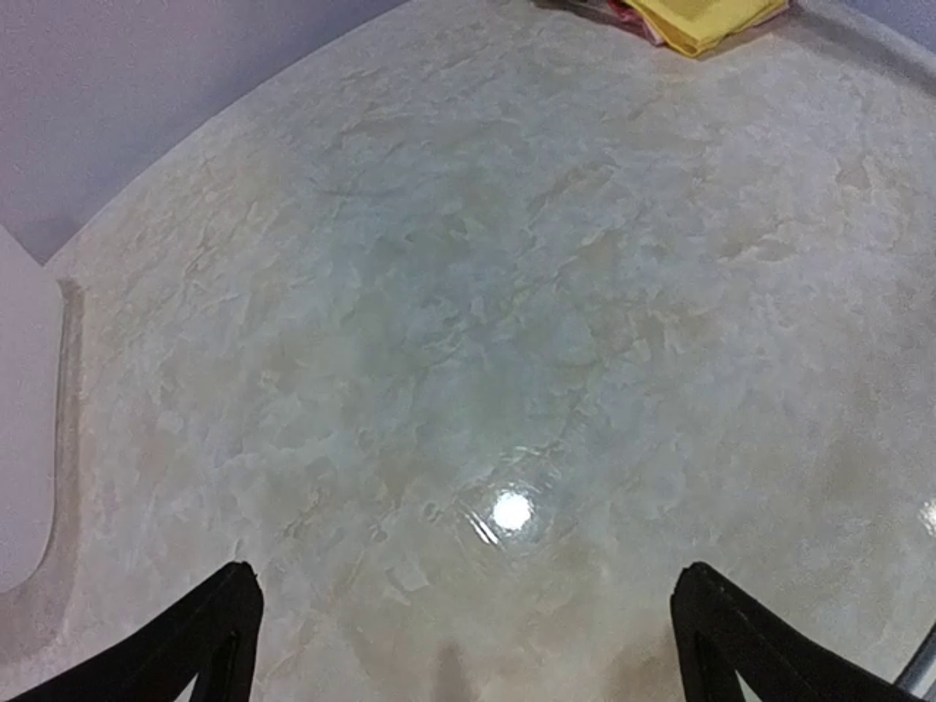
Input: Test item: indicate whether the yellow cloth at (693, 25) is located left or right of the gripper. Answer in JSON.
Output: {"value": "right"}
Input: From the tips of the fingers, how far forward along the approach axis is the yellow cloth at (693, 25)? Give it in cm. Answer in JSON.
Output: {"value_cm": 35.1}
